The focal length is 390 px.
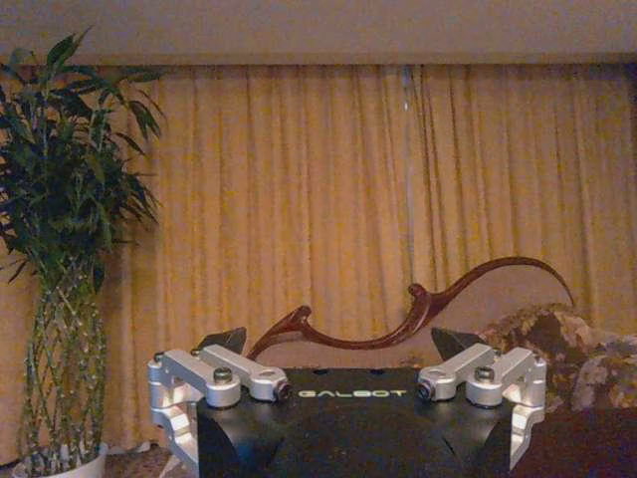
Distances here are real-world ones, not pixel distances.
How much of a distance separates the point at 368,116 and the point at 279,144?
59.4 cm

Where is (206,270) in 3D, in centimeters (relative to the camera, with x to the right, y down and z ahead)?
(-68.2, 16.1, 234.6)

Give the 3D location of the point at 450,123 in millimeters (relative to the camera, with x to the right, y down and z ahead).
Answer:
(843, -775, 2528)

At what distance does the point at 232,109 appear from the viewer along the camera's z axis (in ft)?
7.886

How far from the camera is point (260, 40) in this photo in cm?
205.4

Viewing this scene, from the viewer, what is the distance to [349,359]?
179.7cm

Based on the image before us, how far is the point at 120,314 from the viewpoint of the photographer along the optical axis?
2264mm

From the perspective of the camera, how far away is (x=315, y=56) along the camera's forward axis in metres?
2.282

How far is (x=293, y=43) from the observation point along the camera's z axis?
6.908 ft

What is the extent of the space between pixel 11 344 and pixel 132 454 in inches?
36.82

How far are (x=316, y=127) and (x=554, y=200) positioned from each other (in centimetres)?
163.2

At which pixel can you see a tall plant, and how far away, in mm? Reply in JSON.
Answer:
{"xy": [60, 250], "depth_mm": 1604}

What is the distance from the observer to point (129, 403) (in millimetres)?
2247

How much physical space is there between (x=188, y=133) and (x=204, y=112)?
0.548ft

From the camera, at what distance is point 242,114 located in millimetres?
2407

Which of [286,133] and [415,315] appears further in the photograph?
[286,133]
